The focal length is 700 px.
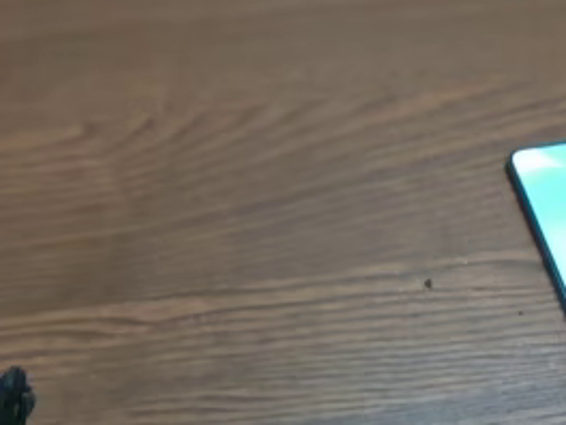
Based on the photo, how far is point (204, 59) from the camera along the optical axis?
450mm

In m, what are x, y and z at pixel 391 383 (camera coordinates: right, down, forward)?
(0.049, 0.077, 0.315)

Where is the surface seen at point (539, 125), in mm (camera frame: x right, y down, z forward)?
(152, -51, 397)

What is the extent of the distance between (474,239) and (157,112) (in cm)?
20.1

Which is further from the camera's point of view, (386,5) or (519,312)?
(386,5)

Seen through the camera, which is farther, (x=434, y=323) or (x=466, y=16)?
(x=466, y=16)

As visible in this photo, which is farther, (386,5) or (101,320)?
(386,5)

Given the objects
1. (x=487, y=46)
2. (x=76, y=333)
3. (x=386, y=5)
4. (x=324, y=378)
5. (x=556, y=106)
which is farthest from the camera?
(x=386, y=5)

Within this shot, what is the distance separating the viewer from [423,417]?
0.304m

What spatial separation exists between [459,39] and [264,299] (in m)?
0.224

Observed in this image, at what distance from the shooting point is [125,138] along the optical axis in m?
0.414

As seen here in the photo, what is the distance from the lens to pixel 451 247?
0.353m

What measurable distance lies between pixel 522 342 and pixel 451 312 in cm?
3.6

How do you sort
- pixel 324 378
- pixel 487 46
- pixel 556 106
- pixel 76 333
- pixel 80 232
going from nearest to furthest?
pixel 324 378
pixel 76 333
pixel 80 232
pixel 556 106
pixel 487 46

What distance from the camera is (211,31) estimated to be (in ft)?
1.527

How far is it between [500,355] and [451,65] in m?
0.196

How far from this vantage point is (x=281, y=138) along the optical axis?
40.5 centimetres

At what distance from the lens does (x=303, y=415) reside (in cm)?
31.0

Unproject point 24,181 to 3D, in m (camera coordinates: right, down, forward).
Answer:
(-0.140, -0.018, 0.400)

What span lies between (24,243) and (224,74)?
15.4 cm

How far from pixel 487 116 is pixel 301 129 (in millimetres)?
112

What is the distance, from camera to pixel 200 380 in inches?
12.75

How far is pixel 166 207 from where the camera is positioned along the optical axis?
383 millimetres
